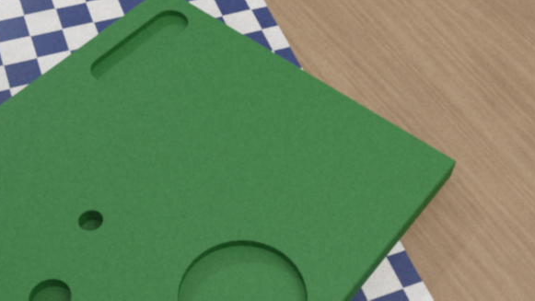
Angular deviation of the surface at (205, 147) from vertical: 90 deg
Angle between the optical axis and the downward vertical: 38 deg
